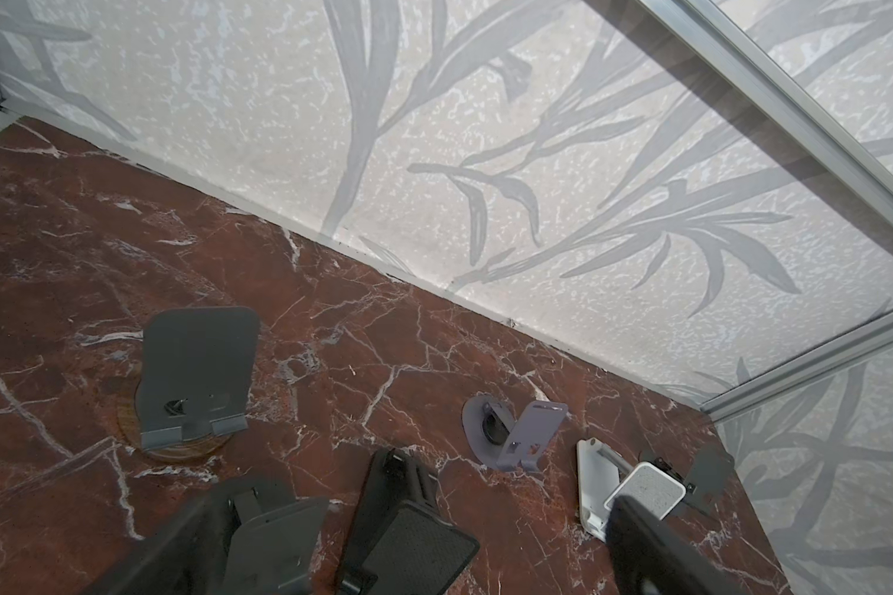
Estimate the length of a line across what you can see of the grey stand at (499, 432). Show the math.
Actual size ≈ 9.3 cm
Edge pixels: (464, 429), (549, 438)
Size in pixels = sqrt((549 - 464)^2 + (438 - 429)^2) = 85 px
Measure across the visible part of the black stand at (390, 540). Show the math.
Actual size ≈ 9.7 cm
Edge pixels: (353, 522), (458, 575)
Size in pixels = sqrt((458 - 353)^2 + (575 - 522)^2) = 118 px
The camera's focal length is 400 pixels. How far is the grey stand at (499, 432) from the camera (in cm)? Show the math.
Depth = focal length * actual size / size in pixels = 400 * 9.3 / 85 = 43.8 cm
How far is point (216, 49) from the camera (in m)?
0.406
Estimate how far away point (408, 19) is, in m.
0.384
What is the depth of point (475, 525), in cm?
39.6
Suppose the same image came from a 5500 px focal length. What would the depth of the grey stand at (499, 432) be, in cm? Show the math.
Depth = focal length * actual size / size in pixels = 5500 * 9.3 / 85 = 601.8 cm
